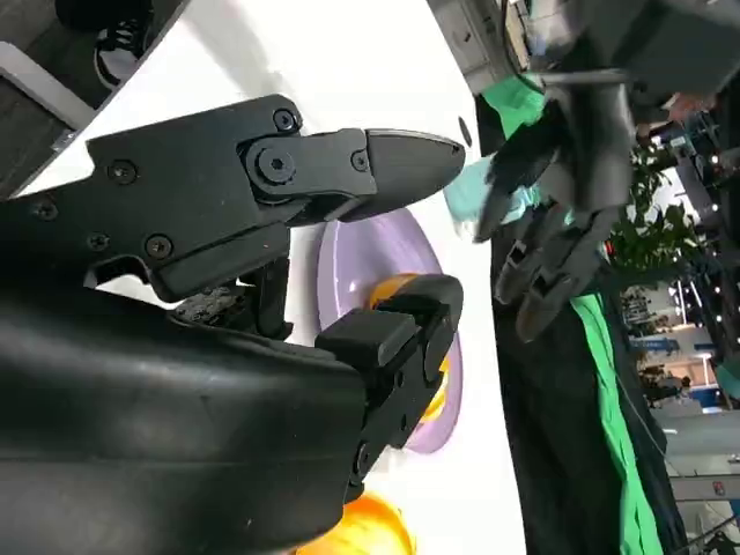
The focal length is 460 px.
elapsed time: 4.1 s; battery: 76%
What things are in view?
There are black robot grippers, a purple dish with something orange on it, another orange object, a teal item, a white table, green and black cloth, and a plant in the background.

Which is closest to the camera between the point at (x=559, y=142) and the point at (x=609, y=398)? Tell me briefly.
Looks like the point at (x=559, y=142).

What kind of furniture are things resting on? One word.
Table

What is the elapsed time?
The elapsed time is 4.1 s.

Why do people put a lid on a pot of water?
A lid traps heat so the water boils faster.

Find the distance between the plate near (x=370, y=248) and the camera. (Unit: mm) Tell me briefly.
About 353 mm from the camera.

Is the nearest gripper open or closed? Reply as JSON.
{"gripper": "open"}

